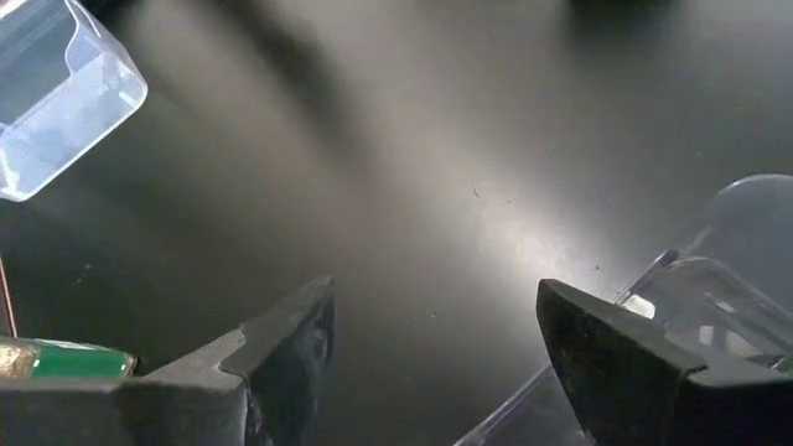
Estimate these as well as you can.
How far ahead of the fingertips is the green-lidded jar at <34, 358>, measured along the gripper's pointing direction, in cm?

About 10.4 cm.

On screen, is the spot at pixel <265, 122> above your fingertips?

Yes.

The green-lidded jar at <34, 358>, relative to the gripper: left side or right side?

Left.

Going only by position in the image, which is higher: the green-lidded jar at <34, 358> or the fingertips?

The fingertips.

